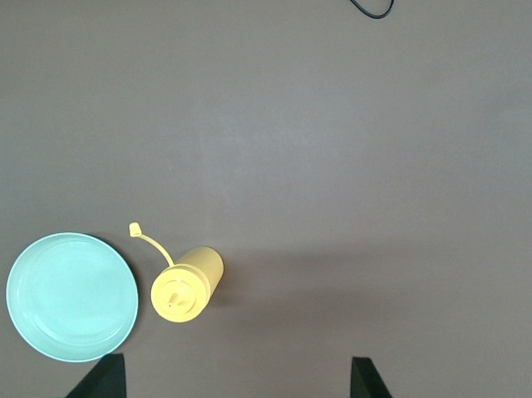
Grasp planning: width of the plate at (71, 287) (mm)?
Just about 196 millimeters.
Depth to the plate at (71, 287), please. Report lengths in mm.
It's roughly 586 millimeters from the lens.
